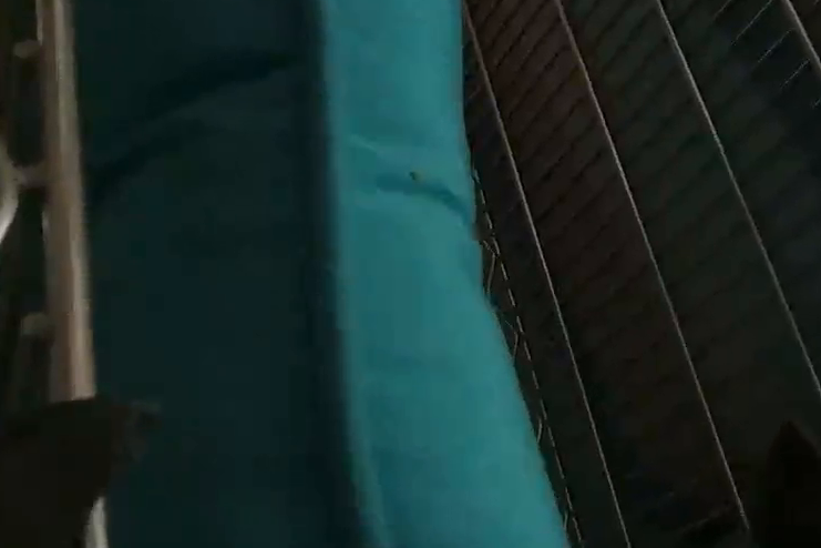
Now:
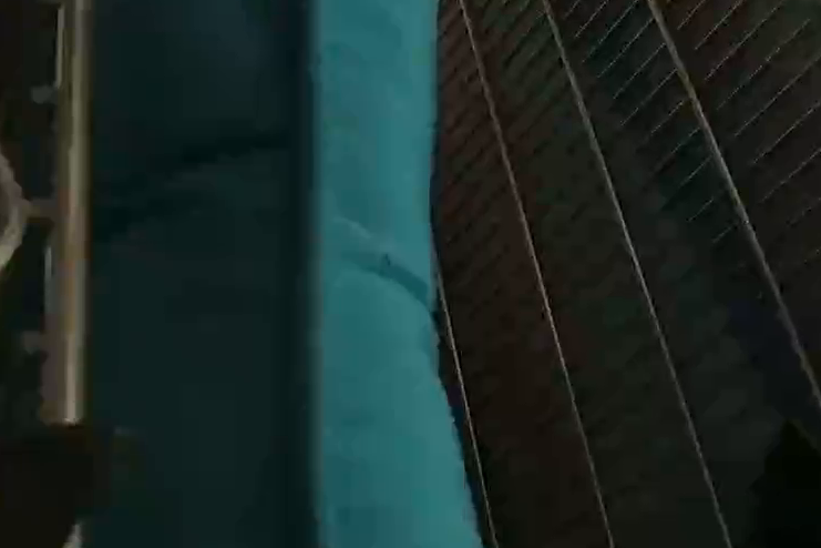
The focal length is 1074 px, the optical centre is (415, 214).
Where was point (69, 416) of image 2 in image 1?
[79, 390]
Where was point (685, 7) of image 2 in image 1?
out of view
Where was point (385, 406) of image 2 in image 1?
[421, 336]
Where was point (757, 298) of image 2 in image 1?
out of view
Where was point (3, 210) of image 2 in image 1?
out of view
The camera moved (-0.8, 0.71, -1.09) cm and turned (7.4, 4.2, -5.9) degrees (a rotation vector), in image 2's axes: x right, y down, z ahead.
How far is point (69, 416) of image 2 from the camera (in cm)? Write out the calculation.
Same point in image 1: (79, 390)
Lens distortion: small
Corrected for the turn = (79, 390) rotated by (-7.4, -4.2, 5.9) degrees = (-46, 501)
Disparity in x = -46 - 69 = -115 px
Pixels from centre = -46 - 415 = -461 px
Depth = (focal length × move right - pixels from centre × move ahead) / disparity = (1074 × (-0.8) - (-461) × (-1.09)) / (-115) = (-859.2 - 502.49) / (-115) = -1361.69 / (-115) = 11.8 cm
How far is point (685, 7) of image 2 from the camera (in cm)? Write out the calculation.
Same point in image 1: out of view, so can't triangulate
Depth ≈ 57.4 cm
